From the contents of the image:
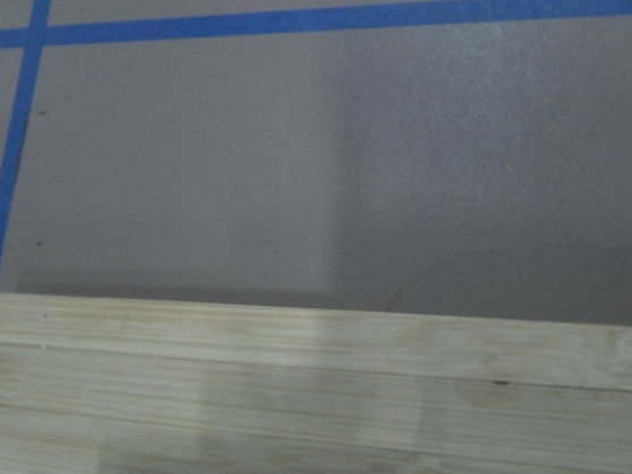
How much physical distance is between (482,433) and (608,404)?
37 mm

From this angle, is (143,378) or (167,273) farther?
(167,273)

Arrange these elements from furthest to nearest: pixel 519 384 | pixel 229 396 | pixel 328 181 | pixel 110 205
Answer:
pixel 110 205, pixel 328 181, pixel 229 396, pixel 519 384

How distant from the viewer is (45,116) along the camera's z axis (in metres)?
0.243

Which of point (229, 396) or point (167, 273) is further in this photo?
point (167, 273)

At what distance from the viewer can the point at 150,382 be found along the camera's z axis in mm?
187

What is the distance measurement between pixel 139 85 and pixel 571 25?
0.179 meters

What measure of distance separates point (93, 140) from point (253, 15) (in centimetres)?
8.9

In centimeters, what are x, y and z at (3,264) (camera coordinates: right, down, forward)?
(-13.7, 1.2, 23.2)

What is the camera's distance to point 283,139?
0.212m

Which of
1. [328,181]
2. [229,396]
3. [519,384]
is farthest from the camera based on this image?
[328,181]

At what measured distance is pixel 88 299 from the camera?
7.89 inches

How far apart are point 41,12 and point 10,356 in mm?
164

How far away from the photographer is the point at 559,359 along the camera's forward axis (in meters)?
0.156

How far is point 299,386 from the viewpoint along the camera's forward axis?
17.4 cm

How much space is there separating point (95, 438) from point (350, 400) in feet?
0.309

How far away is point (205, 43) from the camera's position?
230 mm

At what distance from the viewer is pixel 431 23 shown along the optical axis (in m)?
0.207

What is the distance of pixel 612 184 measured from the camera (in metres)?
0.179

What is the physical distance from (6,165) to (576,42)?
24.7 centimetres

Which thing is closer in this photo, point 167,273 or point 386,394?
point 386,394

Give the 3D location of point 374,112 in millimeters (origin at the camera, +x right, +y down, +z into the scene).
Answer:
(23, -49, 205)

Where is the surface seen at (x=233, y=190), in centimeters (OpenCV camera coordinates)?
(-3.4, -1.9, 21.3)
